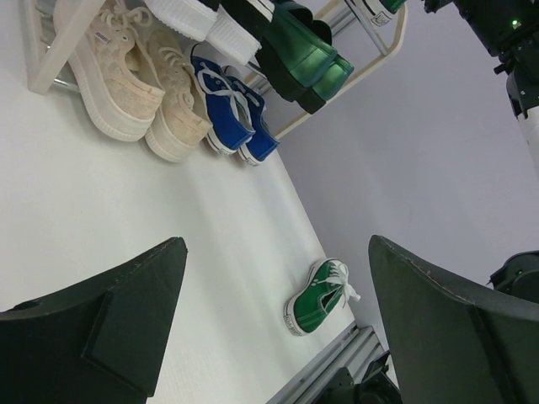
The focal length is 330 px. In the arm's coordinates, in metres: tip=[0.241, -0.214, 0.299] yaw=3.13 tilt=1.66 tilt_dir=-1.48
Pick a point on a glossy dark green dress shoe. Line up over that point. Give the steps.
Glossy dark green dress shoe: at (295, 58)
Going straight down, the gripper lands at: (32, 387)
Gap right in the image: about 0.061 m
Gap up in the image: about 0.422 m
Image right, in the arm's axes = (cos(yaw), sin(yaw)) = (cos(3.13), sin(3.13)) = (-1.000, 0.012)
Image up, in the arm's axes = (-sin(yaw), cos(yaw)) = (-0.012, -1.000)
Move = gap right * image right + gap up * image up = 0.061 * (-1.000, 0.012) + 0.422 * (-0.012, -1.000) = (-0.066, -0.421) m
Target = tip + move = (0.241, -0.214) + (-0.066, -0.421) = (0.175, -0.635) m
Length of the move = sqrt((-0.066)^2 + (-0.421)^2) = 0.426 m
Already lined up (within 0.02 m)? 0.426 >= 0.02, so no
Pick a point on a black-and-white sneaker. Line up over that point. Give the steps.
Black-and-white sneaker: at (237, 33)
Going straight down, the gripper lands at: (32, 387)
Gap right in the image: about -0.034 m (measured parallel to the ground, though from here the point appears right of the landing spot)
Gap up in the image: about 0.331 m
Image right, in the arm's axes = (cos(yaw), sin(yaw)) = (cos(3.13), sin(3.13)) = (-1.000, 0.012)
Image up, in the arm's axes = (-sin(yaw), cos(yaw)) = (-0.012, -1.000)
Move = gap right * image right + gap up * image up = -0.034 * (-1.000, 0.012) + 0.331 * (-0.012, -1.000) = (0.030, -0.331) m
Target = tip + move = (0.241, -0.214) + (0.030, -0.331) = (0.271, -0.545) m
Length of the move = sqrt(0.030^2 + (-0.331)^2) = 0.332 m
Already lined up (within 0.02 m)? 0.332 >= 0.02, so no
